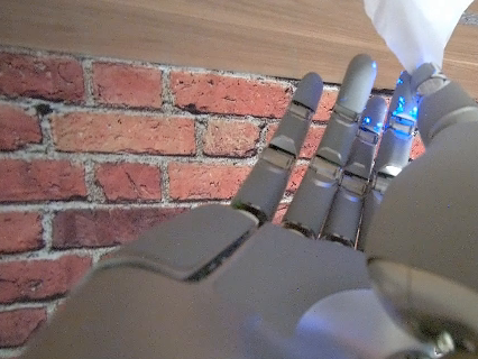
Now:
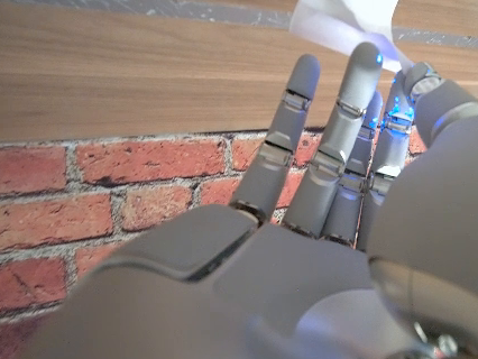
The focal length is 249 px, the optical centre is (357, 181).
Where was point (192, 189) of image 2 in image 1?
[260, 128]
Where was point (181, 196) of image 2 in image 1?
[250, 133]
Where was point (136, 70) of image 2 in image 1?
[249, 21]
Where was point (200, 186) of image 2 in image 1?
[267, 127]
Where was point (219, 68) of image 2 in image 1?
[317, 30]
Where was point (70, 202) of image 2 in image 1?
[164, 121]
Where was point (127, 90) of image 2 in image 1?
[232, 35]
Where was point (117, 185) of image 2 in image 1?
[200, 113]
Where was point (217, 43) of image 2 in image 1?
[327, 10]
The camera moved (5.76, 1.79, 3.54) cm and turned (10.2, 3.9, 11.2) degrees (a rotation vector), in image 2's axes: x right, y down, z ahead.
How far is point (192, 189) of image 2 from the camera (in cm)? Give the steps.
Match in image 1: (260, 128)
Lens distortion: small
Corrected for the turn = (260, 128) rotated by (-10.2, -3.9, -11.2) degrees = (237, 194)
Parallax in x = 237 − 192 = 45 px
Pixels from centre = 237 − 357 = -120 px
Depth = (focal length × move right − pixels from centre × move ahead) ÷ parallax = (249 × 5.76 − (-120) × 3.54) ÷ 45 = (1434.24 − (-424.8)) ÷ 45 = 1859.04 ÷ 45 = 41.3 cm
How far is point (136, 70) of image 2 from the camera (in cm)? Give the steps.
Match in image 1: (249, 21)
Lens distortion: small, but non-square pixels can throw off triangulation
Estimated depth ≈ 24.2 cm
